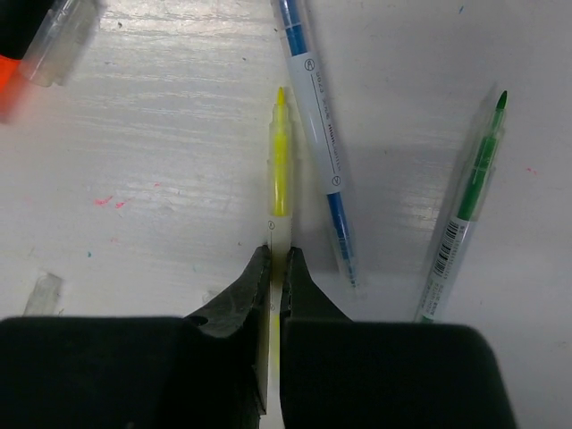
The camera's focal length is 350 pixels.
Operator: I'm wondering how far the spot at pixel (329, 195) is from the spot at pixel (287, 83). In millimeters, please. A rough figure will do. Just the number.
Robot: 43
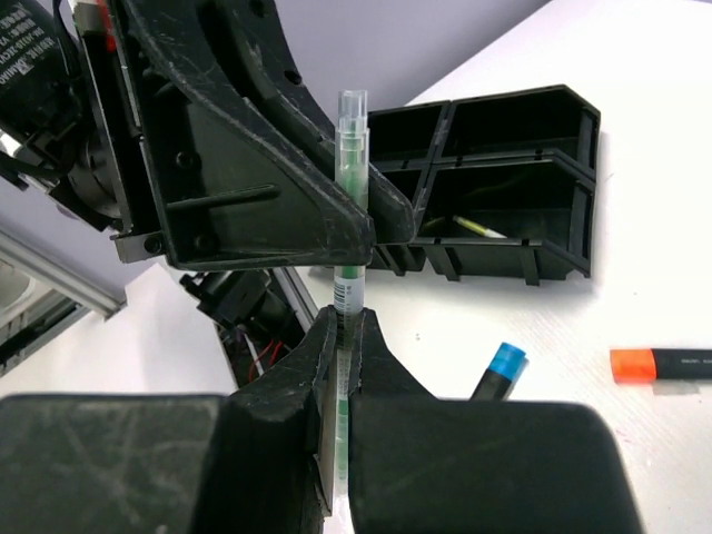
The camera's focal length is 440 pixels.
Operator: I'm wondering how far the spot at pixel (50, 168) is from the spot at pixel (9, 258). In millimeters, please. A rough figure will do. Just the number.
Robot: 556
